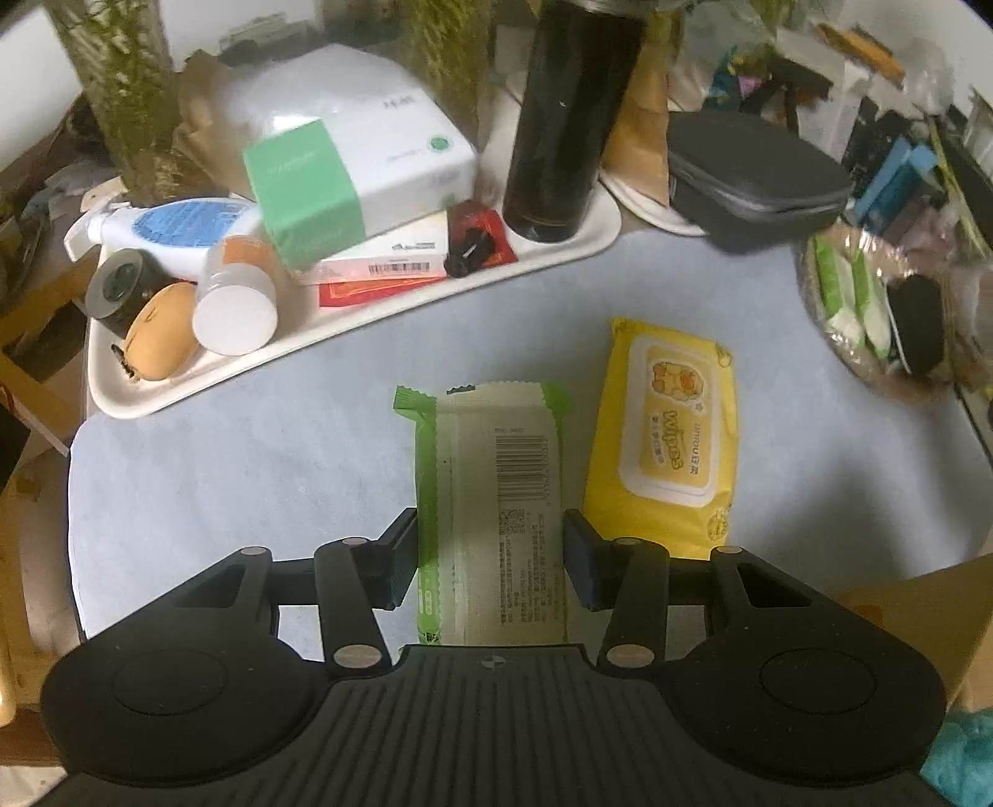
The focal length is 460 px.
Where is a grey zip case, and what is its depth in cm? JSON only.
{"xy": [757, 173], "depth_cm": 29.2}
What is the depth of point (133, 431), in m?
0.24
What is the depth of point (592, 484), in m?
0.24
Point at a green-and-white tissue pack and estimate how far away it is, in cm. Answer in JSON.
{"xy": [497, 489], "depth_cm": 14.2}
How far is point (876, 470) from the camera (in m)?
0.28
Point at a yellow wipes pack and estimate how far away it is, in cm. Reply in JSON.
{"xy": [668, 435], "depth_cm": 23.5}
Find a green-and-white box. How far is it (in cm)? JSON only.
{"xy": [347, 180], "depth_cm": 22.7}
